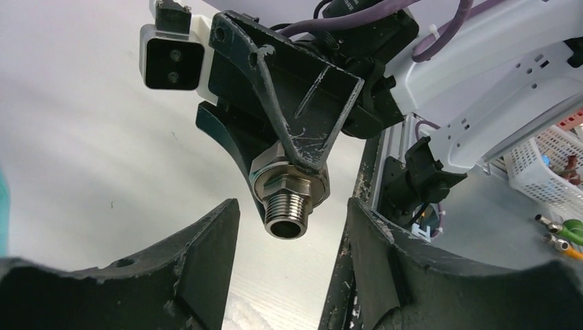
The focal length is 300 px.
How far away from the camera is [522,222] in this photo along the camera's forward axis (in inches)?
27.23

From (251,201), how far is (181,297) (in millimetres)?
377

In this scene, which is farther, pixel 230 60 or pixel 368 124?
pixel 368 124

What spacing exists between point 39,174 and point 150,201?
12.9 cm

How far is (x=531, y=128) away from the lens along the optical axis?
2.098ft

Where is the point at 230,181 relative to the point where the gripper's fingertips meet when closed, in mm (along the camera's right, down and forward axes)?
(-98, 5, 302)

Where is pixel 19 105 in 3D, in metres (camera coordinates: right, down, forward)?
(-0.366, -0.080, 0.388)

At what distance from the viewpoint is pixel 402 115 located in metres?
0.310

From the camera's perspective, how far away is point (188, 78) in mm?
228

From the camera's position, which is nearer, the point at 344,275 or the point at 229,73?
the point at 229,73

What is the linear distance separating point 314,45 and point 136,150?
1.005 ft

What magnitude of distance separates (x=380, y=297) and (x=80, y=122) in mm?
467

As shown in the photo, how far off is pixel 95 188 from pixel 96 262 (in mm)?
94

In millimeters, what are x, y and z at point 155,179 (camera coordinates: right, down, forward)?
(-193, 19, 407)

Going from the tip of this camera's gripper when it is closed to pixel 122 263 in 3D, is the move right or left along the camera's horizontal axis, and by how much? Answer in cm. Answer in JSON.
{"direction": "left", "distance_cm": 4.1}

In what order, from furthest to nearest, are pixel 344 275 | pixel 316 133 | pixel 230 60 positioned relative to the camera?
pixel 344 275 → pixel 230 60 → pixel 316 133

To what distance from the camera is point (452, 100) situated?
714 millimetres

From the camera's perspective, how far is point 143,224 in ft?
1.211

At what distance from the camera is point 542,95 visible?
0.325 meters

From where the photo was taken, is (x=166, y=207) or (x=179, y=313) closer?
(x=179, y=313)

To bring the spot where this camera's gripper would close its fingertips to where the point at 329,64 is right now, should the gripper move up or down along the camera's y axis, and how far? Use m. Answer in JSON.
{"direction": "up", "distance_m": 0.079}

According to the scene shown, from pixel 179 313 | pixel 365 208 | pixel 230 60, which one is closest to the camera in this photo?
pixel 179 313

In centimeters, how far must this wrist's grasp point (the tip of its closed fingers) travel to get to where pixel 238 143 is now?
6.8

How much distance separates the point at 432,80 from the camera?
28.3 cm

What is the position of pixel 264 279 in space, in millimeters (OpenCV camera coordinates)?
(-42, 150, 392)

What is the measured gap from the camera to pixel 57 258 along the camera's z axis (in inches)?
12.46

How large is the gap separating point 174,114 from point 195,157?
0.086 meters
